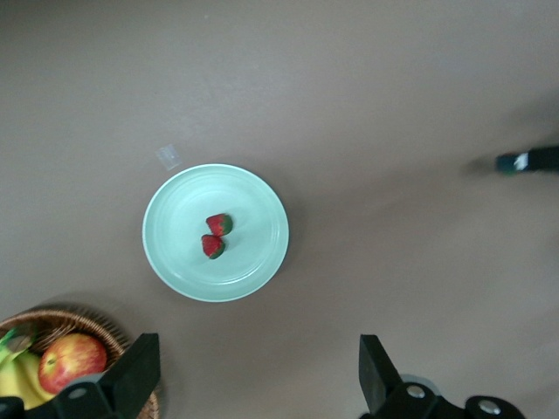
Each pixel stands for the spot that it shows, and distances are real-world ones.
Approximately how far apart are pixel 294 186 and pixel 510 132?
347 millimetres

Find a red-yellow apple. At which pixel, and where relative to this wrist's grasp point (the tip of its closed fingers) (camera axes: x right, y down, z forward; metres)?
[72, 363], offset (-0.258, 0.130, 0.265)

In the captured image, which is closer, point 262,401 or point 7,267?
point 7,267

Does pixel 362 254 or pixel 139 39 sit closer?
pixel 139 39

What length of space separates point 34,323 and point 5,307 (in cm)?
6.6

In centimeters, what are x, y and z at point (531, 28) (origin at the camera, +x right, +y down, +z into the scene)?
(36.3, -26.9, 49.0)

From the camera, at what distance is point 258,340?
53.4cm

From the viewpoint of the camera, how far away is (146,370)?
135mm

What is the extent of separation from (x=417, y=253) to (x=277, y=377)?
30.3 centimetres

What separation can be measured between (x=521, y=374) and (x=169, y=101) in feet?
2.48

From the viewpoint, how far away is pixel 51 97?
42.6cm

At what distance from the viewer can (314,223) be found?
50.7 centimetres

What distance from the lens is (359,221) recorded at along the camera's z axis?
0.52m

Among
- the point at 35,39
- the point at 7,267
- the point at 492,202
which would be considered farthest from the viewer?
the point at 492,202

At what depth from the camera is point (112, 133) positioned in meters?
0.44

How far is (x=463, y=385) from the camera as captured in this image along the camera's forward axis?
60.3 centimetres

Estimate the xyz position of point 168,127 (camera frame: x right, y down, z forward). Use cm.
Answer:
(-15.3, -11.4, 45.2)

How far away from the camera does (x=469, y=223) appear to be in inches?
21.31
